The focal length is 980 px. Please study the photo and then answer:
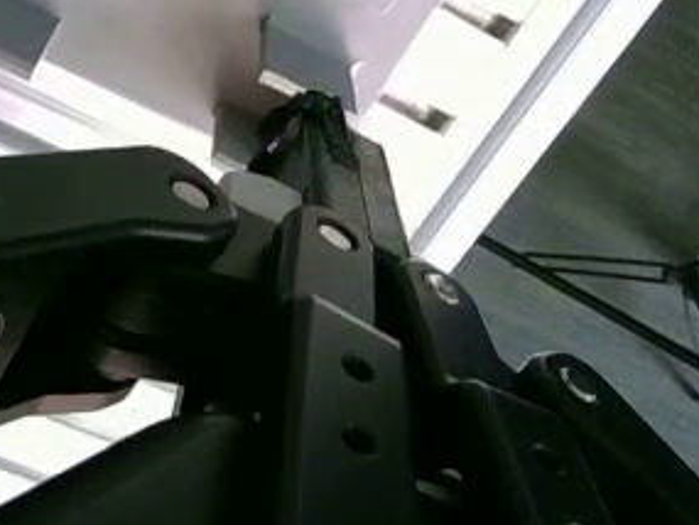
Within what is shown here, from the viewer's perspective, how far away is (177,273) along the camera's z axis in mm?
109

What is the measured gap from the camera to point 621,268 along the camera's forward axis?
137.0cm

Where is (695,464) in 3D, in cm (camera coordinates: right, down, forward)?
(57.1, 33.5, 168.1)

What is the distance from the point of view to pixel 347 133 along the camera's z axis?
0.552 feet

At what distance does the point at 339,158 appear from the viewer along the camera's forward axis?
15.8 centimetres

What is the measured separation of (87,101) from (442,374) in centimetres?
26.0

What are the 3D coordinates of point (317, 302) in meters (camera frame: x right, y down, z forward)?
(-0.004, 0.004, 0.103)

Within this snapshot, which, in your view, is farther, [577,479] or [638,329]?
[638,329]

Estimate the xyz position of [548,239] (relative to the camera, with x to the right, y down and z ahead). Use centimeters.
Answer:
(27.9, -3.4, 141.3)

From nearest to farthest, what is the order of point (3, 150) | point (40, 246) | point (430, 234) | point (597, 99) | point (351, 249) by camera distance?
point (40, 246), point (351, 249), point (3, 150), point (430, 234), point (597, 99)

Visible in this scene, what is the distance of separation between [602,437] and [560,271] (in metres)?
1.232

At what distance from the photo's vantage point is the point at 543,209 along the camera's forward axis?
1384 millimetres

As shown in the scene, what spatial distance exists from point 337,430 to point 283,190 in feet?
0.197

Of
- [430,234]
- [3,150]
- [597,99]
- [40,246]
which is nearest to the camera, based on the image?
[40,246]

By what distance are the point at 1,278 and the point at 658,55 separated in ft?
4.175

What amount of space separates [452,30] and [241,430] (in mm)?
265

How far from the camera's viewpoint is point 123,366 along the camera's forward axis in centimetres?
11.1

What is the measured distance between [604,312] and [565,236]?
22.7 cm

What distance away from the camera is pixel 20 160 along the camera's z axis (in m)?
0.102

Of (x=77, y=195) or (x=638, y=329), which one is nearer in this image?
(x=77, y=195)

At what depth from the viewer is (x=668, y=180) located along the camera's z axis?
4.502ft

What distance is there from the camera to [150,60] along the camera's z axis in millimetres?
326

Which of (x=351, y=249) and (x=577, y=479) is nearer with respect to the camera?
(x=577, y=479)
